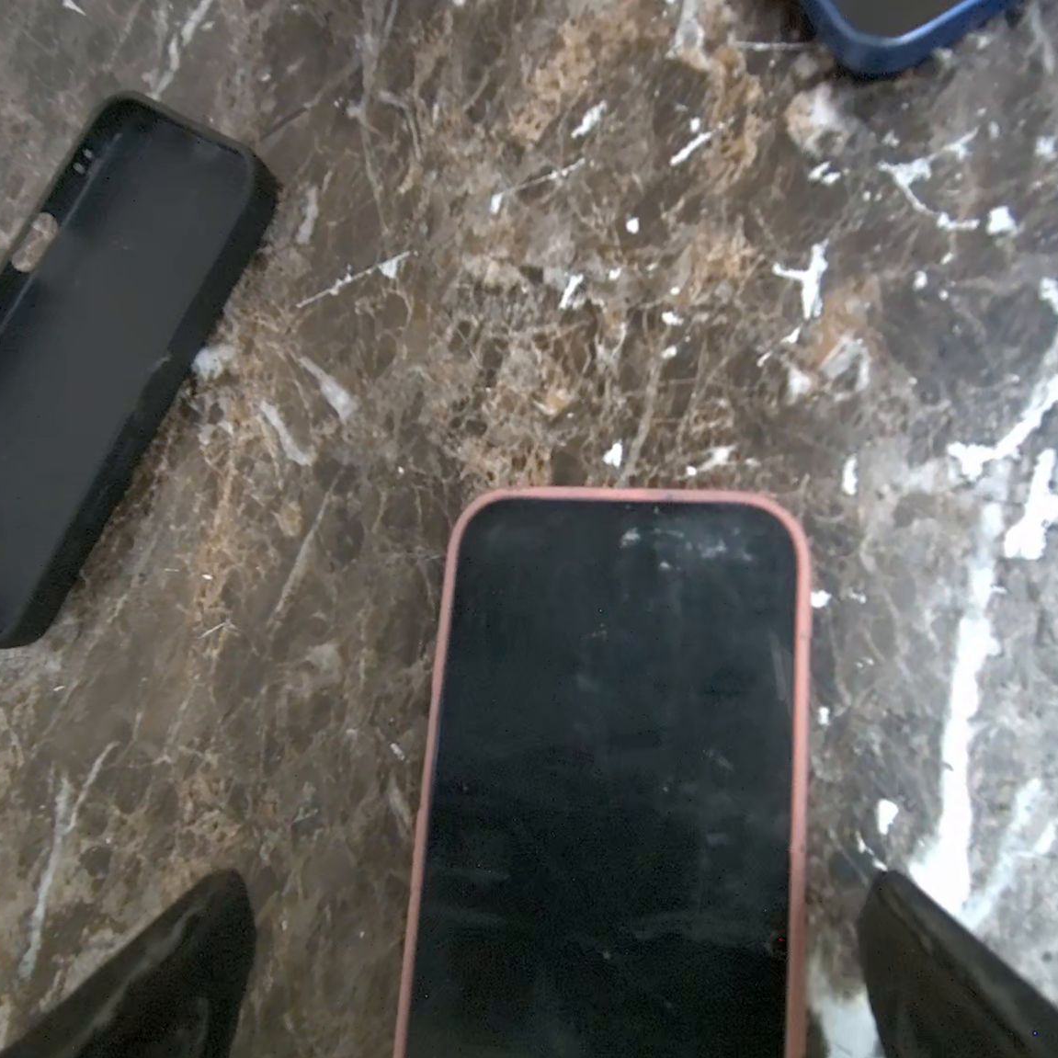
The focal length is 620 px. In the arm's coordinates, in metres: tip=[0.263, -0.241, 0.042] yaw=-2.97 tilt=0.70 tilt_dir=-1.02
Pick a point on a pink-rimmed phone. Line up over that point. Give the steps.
Pink-rimmed phone: pixel (604, 925)
Going straight down, the gripper lands at: (591, 858)
Error right in the image ≈ 0.002 m
Error up in the image ≈ -0.011 m
Image right, in the arm's axes = (cos(yaw), sin(yaw)) = (cos(-2.97), sin(-2.97)) = (-0.985, -0.171)
Image up, in the arm's axes = (-sin(yaw), cos(yaw)) = (0.171, -0.985)
Move = error right * image right + error up * image up = 0.002 * (-0.985, -0.171) + (-0.011) * (0.171, -0.985) = (-0.004, 0.010) m
Target = tip + move = (0.263, -0.241) + (-0.004, 0.010) = (0.259, -0.231) m
Distance to move = sqrt((-0.004)^2 + 0.010^2) = 0.011 m
Lined up already (within 0.02 m)? 0.011 < 0.02, so yes
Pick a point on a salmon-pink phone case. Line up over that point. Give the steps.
Salmon-pink phone case: pixel (763, 503)
Going straight down, the gripper lands at: (591, 858)
Error right in the image ≈ 0.035 m
Error up in the image ≈ 0.062 m
Image right, in the arm's axes = (cos(yaw), sin(yaw)) = (cos(-2.97), sin(-2.97)) = (-0.985, -0.171)
Image up, in the arm's axes = (-sin(yaw), cos(yaw)) = (0.171, -0.985)
Move = error right * image right + error up * image up = 0.035 * (-0.985, -0.171) + 0.062 * (0.171, -0.985) = (-0.024, -0.067) m
Target = tip + move = (0.263, -0.241) + (-0.024, -0.067) = (0.239, -0.308) m
Distance to move = sqrt((-0.024)^2 + (-0.067)^2) = 0.071 m
Lined up already (within 0.02 m)? 0.071 >= 0.02, so no
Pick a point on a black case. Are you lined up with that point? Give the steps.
Black case: pixel (83, 335)
Going straight down, the gripper lands at: (591, 858)
Error right in the image ≈ -0.154 m
Error up in the image ≈ 0.126 m
Image right, in the arm's axes = (cos(yaw), sin(yaw)) = (cos(-2.97), sin(-2.97)) = (-0.985, -0.171)
Image up, in the arm's axes = (-sin(yaw), cos(yaw)) = (0.171, -0.985)
Move = error right * image right + error up * image up = -0.154 * (-0.985, -0.171) + 0.126 * (0.171, -0.985) = (0.173, -0.098) m
Target = tip + move = (0.263, -0.241) + (0.173, -0.098) = (0.436, -0.339) m
Distance to move = sqrt(0.173^2 + (-0.098)^2) = 0.199 m
Lined up (within 0.02 m)? 0.199 >= 0.02, so no
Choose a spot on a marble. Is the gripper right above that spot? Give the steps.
Marble: pixel (634, 255)
Going straight down, the gripper lands at: (591, 858)
Error right in the image ≈ 0.011 m
Error up in the image ≈ 0.121 m
Image right, in the arm's axes = (cos(yaw), sin(yaw)) = (cos(-2.97), sin(-2.97)) = (-0.985, -0.171)
Image up, in the arm's axes = (-sin(yaw), cos(yaw)) = (0.171, -0.985)
Move = error right * image right + error up * image up = 0.011 * (-0.985, -0.171) + 0.121 * (0.171, -0.985) = (0.010, -0.121) m
Target = tip + move = (0.263, -0.241) + (0.010, -0.121) = (0.273, -0.362) m
Distance to move = sqrt(0.010^2 + (-0.121)^2) = 0.121 m
Lined up (within 0.02 m)? 0.121 >= 0.02, so no
